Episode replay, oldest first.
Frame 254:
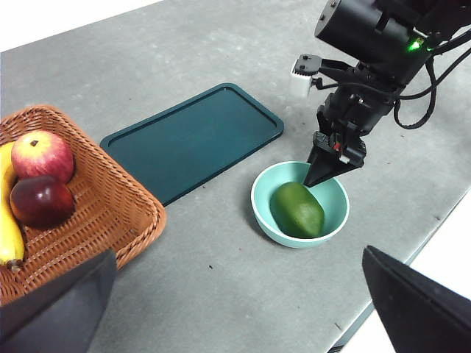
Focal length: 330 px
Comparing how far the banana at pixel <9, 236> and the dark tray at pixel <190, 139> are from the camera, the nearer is the banana.
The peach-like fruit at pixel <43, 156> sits 16 in from the camera.
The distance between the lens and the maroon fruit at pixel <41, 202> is 15 in.
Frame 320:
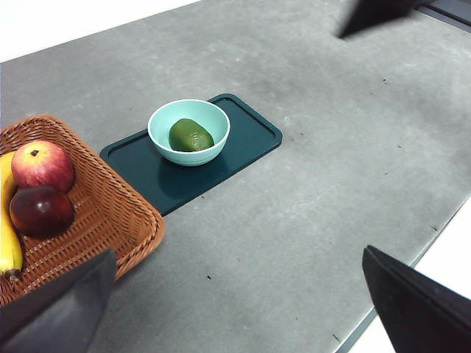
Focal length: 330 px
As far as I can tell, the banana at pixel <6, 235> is 15 in from the camera.
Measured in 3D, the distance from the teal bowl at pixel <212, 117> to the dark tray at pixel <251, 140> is 3 in.
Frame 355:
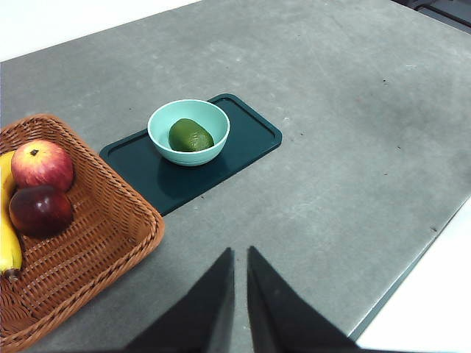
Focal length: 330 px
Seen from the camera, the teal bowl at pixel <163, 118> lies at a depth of 20 in.
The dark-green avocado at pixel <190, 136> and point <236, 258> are 7 in apart.
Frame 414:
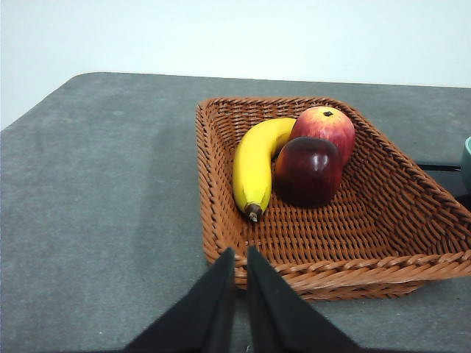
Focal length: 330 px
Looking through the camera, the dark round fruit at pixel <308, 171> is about 12 in away.
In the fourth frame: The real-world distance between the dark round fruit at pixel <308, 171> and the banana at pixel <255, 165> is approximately 2 in.
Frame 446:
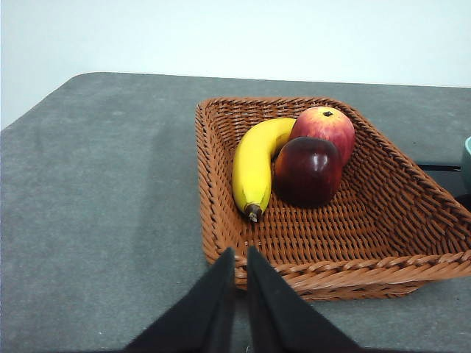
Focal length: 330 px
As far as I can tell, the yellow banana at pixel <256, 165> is 12 in from the camera.
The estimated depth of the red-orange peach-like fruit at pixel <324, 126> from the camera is 13 in.
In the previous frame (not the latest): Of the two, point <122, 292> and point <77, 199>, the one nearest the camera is point <122, 292>.
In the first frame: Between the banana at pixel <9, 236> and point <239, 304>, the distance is 11 in.
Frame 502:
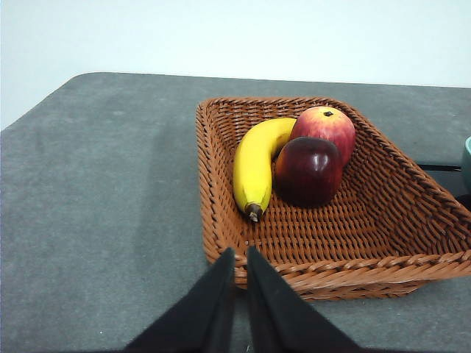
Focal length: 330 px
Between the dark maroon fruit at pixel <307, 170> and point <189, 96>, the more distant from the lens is point <189, 96>.
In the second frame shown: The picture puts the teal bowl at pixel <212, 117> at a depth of 20 in.
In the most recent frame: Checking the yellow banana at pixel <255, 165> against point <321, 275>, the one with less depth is point <321, 275>.
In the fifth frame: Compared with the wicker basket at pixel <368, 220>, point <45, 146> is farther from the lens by 4 in.
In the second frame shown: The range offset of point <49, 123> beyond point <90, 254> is 3 in.
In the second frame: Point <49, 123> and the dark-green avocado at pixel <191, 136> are 8 in apart.
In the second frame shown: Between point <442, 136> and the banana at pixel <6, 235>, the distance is 26 in.
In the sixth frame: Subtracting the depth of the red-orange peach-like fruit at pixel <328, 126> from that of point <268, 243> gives -2 in.
